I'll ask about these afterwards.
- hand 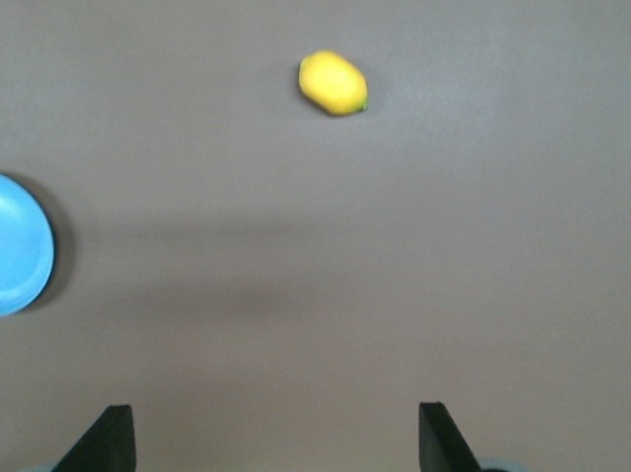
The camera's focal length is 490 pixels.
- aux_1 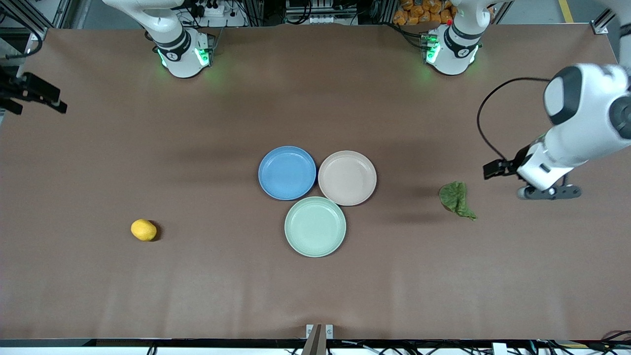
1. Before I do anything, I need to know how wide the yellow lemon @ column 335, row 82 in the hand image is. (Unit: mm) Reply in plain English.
Approximately 63 millimeters.
